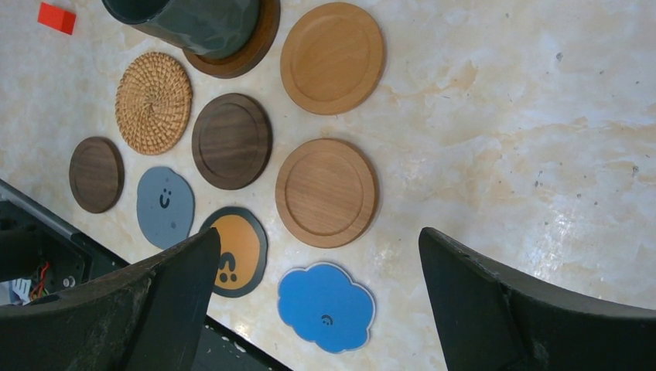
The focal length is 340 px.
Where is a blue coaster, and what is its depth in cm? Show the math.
Location: (326, 308)
Edge pixels: (286, 274), (366, 341)
Size in the image = sqrt((366 - 286)^2 + (341 - 274)^2) = 104 px
Real size: about 8.7 cm
Distance from the camera = focal length * real size / size in the image = 340 * 8.7 / 104 = 28.4 cm
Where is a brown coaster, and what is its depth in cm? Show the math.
Location: (326, 187)
Edge pixels: (326, 139), (326, 247)
Size in the image = 247 - 139 = 108 px
Real size: about 8.8 cm
Distance from the camera = focal length * real size / size in the image = 340 * 8.8 / 108 = 27.7 cm
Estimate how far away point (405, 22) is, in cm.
25.2
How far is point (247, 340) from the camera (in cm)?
31.5
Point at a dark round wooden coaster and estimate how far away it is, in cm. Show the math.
Location: (230, 137)
Edge pixels: (232, 93), (232, 189)
Size in the image = 189 - 93 = 96 px
Real size: about 8.9 cm
Distance from the camera = focal length * real size / size in the image = 340 * 8.9 / 96 = 31.5 cm
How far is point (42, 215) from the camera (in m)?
0.434
